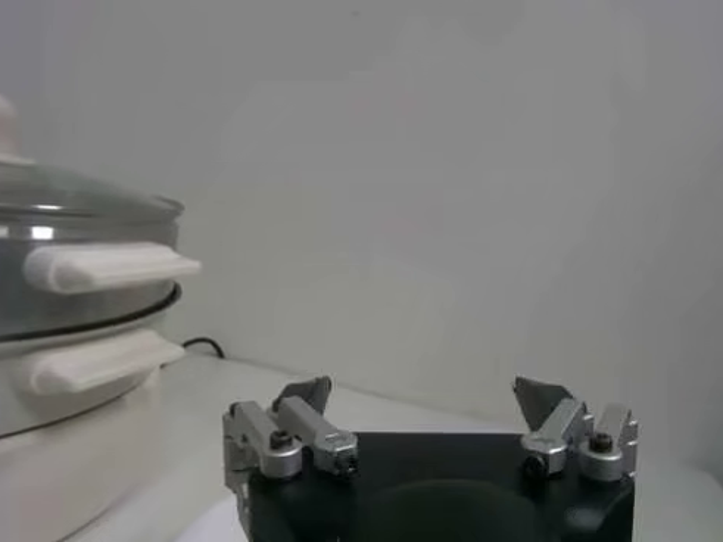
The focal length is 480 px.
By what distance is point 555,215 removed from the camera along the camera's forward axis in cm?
52.1

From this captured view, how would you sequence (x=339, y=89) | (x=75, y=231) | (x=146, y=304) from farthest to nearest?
1. (x=339, y=89)
2. (x=146, y=304)
3. (x=75, y=231)

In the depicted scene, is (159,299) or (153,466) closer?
(159,299)

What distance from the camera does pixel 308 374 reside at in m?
0.645

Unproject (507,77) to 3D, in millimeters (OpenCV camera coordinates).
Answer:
(162, -214, 522)

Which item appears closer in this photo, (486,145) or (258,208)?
(486,145)

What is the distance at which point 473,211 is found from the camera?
0.552 metres

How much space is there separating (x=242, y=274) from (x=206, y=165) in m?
0.152

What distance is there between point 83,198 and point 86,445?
0.154 meters

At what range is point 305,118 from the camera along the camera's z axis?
1.996 ft

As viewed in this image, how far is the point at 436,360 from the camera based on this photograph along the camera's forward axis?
0.587m

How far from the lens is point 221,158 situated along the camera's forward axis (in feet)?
2.139

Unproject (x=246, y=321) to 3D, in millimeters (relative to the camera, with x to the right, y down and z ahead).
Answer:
(-154, 69, 666)

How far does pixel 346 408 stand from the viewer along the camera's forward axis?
0.565 metres

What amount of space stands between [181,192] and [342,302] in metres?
0.271

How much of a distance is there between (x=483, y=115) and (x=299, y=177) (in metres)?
0.238

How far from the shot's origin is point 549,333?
1.768 feet
